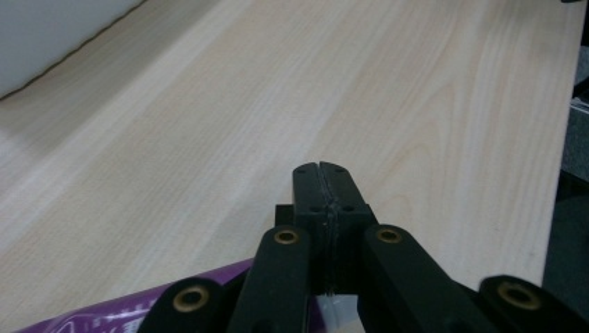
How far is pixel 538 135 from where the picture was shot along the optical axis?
15.7cm

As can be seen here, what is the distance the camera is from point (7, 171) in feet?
0.431

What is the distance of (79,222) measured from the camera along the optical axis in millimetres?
123

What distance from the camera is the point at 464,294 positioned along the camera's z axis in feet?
0.173

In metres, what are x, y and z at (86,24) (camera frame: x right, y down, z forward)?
(-0.109, -0.075, 0.157)

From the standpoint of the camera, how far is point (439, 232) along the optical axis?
0.428 feet

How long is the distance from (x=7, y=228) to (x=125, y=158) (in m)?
0.051

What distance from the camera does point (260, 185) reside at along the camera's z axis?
13.5 cm

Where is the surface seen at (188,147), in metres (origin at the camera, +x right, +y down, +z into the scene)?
(-0.050, -0.009, 0.142)

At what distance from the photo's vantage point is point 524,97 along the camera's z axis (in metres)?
0.168

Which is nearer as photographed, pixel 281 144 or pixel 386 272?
pixel 386 272

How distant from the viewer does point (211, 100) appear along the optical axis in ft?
0.508

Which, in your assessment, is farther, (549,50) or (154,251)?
(549,50)

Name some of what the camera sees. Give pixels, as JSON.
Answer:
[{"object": "purple-printed tube", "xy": [104, 314]}]

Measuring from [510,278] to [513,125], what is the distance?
0.131 metres

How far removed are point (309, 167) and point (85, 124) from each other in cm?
11.4

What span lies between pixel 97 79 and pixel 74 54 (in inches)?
0.94

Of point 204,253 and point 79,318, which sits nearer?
point 79,318
